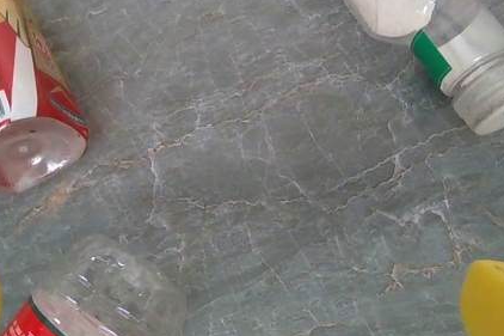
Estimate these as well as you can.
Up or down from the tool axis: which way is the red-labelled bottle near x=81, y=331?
It's down.

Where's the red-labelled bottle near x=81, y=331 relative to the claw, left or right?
The answer is left.

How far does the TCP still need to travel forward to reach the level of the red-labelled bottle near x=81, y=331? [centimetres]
Something like 5.8 centimetres.

